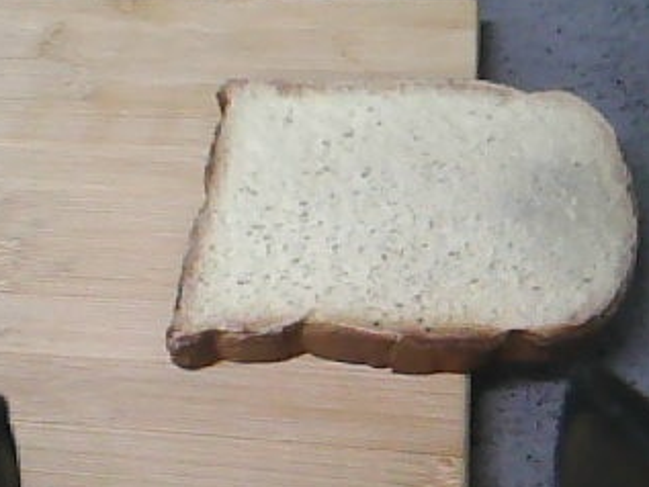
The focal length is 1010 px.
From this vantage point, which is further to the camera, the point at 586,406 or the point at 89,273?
the point at 89,273

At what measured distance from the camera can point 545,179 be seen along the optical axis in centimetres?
32.2

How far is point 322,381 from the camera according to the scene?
305 mm

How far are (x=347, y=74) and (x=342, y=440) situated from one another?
14.8 cm

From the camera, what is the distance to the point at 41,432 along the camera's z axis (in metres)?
0.30

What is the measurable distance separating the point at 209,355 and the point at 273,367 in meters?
0.02

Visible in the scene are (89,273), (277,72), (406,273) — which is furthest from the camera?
(277,72)

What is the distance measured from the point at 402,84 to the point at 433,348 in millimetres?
104

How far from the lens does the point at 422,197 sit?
0.32 meters

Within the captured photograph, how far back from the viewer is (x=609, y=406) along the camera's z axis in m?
0.10

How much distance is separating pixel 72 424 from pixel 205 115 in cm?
12.9

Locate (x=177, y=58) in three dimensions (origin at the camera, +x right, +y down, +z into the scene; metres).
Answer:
(-0.058, -0.073, 0.393)

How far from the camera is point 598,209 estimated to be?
0.31 metres

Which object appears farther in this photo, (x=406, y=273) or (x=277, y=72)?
(x=277, y=72)

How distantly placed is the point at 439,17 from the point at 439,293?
141mm

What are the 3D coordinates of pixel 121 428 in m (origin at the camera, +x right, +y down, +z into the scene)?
(-0.060, 0.055, 0.301)

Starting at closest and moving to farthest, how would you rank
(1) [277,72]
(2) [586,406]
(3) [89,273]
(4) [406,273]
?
(2) [586,406]
(4) [406,273]
(3) [89,273]
(1) [277,72]

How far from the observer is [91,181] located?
36.0 centimetres

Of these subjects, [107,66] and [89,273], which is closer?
[89,273]

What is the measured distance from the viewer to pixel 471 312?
29.6 centimetres

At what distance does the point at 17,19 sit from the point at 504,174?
22.0 cm

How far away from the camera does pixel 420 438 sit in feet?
0.96

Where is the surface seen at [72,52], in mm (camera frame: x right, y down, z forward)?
(-102, -77, 400)
